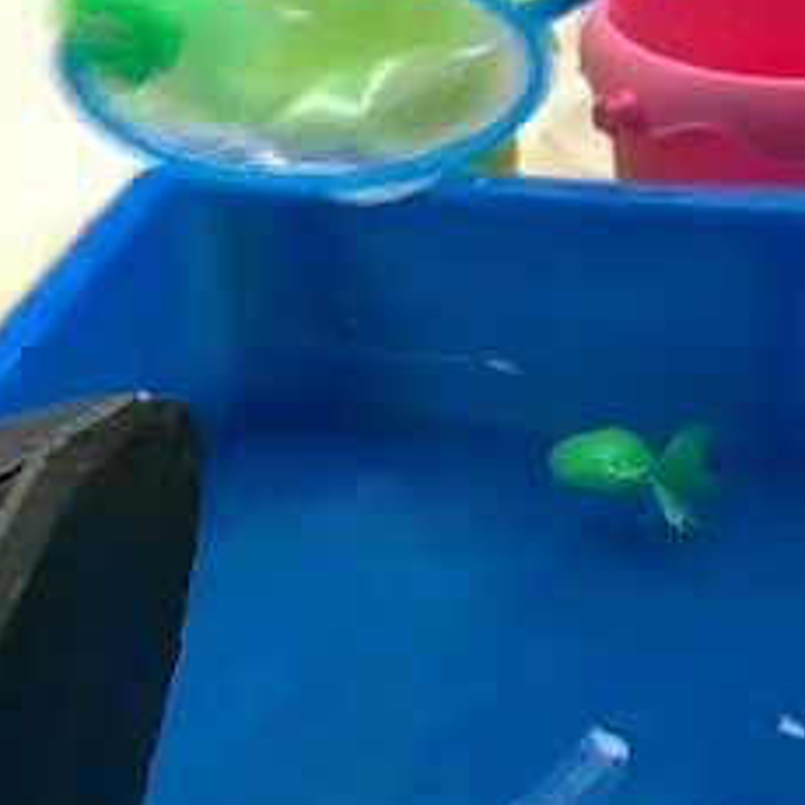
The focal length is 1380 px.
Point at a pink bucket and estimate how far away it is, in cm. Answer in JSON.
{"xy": [785, 40], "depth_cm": 37.3}
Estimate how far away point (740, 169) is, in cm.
32.0
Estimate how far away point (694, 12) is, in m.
0.357
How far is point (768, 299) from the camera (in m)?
0.304
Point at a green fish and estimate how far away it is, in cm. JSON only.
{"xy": [607, 460], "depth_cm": 32.0}
